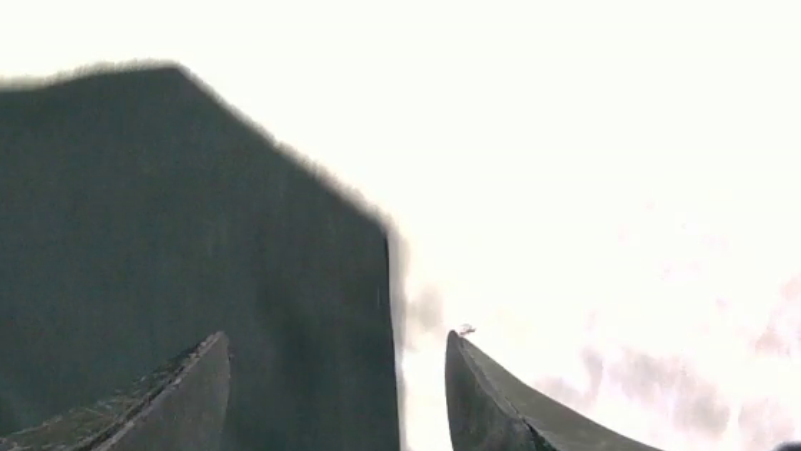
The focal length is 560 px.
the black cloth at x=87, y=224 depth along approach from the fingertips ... 6 centimetres
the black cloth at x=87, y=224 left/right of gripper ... left
